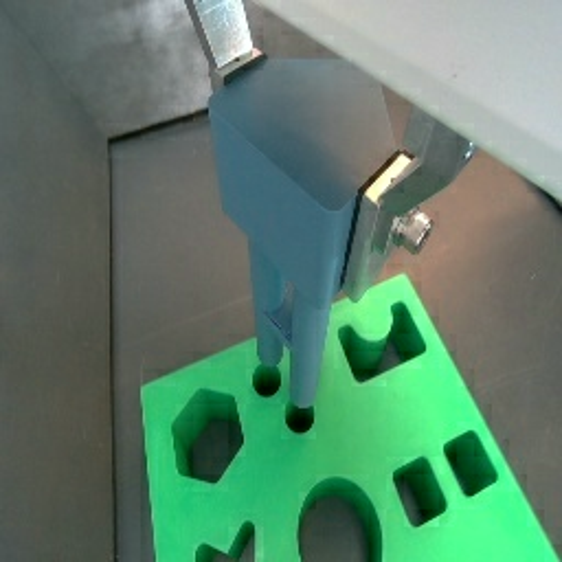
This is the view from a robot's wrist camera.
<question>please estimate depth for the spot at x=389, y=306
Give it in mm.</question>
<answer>around 284 mm</answer>
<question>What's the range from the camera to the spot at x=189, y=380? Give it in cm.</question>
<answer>around 26.3 cm</answer>
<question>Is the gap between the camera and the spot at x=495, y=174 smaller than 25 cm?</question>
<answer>nope</answer>
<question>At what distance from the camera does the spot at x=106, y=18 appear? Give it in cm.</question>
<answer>around 45.2 cm</answer>
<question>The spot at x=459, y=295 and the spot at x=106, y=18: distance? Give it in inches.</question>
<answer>around 19.9 in</answer>
